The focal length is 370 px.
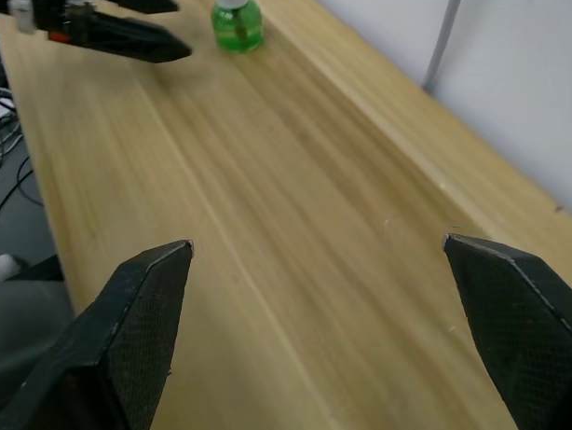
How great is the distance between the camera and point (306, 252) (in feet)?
0.754

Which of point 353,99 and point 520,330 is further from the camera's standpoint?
point 353,99

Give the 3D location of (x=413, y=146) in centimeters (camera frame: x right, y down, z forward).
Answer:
(9.5, -5.1, 27.0)

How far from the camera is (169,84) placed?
1.057 ft

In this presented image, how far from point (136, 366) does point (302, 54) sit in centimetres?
32.4

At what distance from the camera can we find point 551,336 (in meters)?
0.063

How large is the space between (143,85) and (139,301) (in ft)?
0.995

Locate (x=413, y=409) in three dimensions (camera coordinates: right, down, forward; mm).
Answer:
(64, 97, 181)

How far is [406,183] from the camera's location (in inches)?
9.97

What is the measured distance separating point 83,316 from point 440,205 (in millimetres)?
228

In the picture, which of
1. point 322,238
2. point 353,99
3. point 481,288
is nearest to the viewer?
point 481,288

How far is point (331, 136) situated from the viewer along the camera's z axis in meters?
0.279

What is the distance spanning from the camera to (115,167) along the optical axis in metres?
0.277

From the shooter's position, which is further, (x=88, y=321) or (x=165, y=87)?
(x=165, y=87)

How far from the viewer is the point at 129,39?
28.4 cm

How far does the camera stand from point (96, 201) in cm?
26.2

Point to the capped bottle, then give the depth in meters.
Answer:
(237,21), 0.329 meters

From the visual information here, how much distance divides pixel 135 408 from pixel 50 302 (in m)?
0.371
